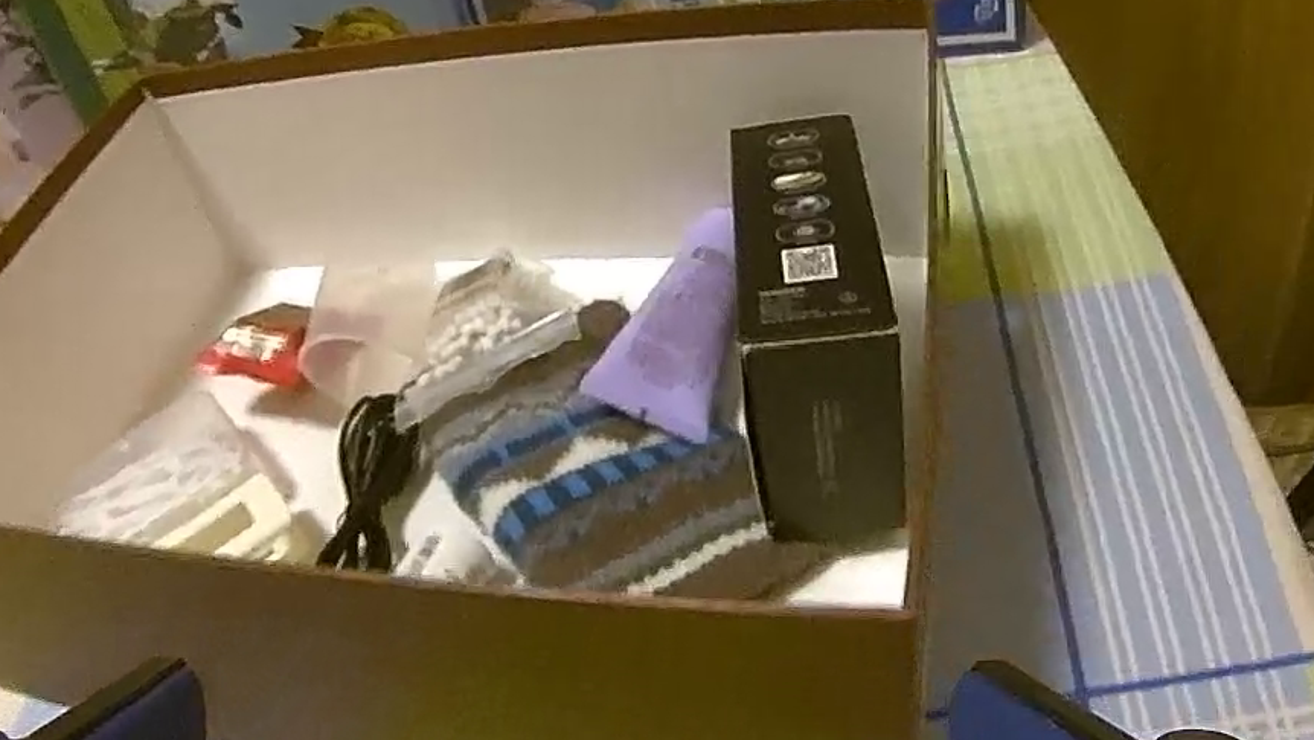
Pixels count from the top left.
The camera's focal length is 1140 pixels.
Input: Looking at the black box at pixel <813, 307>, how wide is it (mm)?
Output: 43 millimetres.
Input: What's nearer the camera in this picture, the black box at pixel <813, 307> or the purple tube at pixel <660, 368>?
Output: The black box.
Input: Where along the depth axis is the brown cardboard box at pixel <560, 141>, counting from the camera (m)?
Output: 0.437 metres.
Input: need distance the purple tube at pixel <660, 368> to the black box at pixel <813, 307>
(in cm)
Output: 9.4 centimetres.
